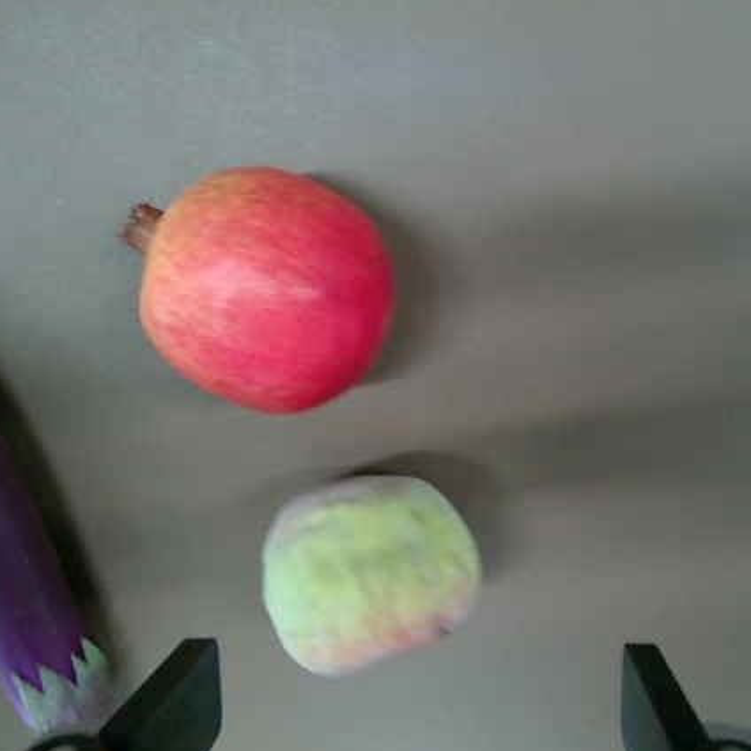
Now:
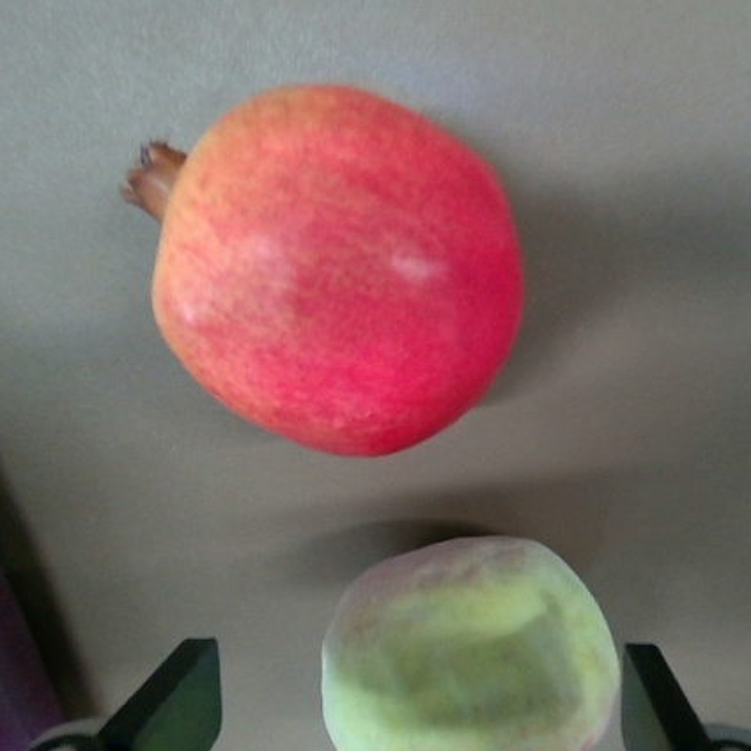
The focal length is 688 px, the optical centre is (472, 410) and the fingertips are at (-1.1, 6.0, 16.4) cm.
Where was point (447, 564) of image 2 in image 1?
[344, 491]
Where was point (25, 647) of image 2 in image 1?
[55, 568]
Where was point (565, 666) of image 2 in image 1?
[426, 560]
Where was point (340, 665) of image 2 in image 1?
[273, 559]
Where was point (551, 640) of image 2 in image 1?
[416, 542]
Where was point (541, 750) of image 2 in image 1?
[403, 611]
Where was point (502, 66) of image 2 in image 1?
[385, 142]
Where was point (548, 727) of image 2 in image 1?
[409, 597]
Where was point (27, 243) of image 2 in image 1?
[52, 264]
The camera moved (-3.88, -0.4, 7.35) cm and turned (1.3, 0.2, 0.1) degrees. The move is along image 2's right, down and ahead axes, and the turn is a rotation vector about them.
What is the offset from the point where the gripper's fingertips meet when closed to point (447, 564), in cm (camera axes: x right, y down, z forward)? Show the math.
Same point in image 1: (344, 491)
Lens distortion: small
Without the rotation = (344, 491) rotated by (-1.3, -0.2, -0.1) degrees = (341, 507)
Parallax in x = 341 − 447 = -106 px
Pixels from centre = 341 − 472 = -131 px
Depth = (focal length × move right − pixels from centre × move ahead) ÷ parallax = (688 × (-3.88) − (-131) × 7.35) ÷ (-106) = (-2669.44 − (-962.85)) ÷ (-106) = -1706.59 ÷ (-106) = 16.1 cm
Right of the camera = (x − centre x) × depth ÷ focal length = (447 − 472) × 16.1 ÷ 688 = -0.6 cm
Down from the camera = (y − centre y) × depth ÷ focal length = (564 − 410) × 16.1 ÷ 688 = 3.6 cm
From the fingertips = (right, down, depth) − fingertips = (-0.6, 3.6, 16.1) − (-1.1, 6.0, 16.4) = (0.5, -2.4, -0.3) cm
If I closed now, would that point be between the fingertips? no
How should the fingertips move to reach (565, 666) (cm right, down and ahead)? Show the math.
Same point in image 1: (426, 560)
Lens distortion: small
Without the rotation = (426, 560) rotated by (-1.3, -0.2, -0.1) degrees = (424, 577)
Parallax in x = 424 − 565 = -141 px
Pixels from centre = 424 − 472 = -48 px
Depth = (focal length × move right − pixels from centre × move ahead) ÷ parallax = (688 × (-3.88) − (-48) × 7.35) ÷ (-141) = (-2669.44 − (-352.8)) ÷ (-141) = -2316.64 ÷ (-141) = 16.4 cm
Right of the camera = (x − centre x) × depth ÷ focal length = (565 − 472) × 16.4 ÷ 688 = 2.2 cm
Down from the camera = (y − centre y) × depth ÷ focal length = (666 − 410) × 16.4 ÷ 688 = 6.1 cm
From the fingertips = (right, down, depth) − fingertips = (2.2, 6.1, 16.4) − (-1.1, 6.0, 16.4) = (3.3, 0.1, 0.0) cm
If I closed now, would that point be between the fingertips? maybe
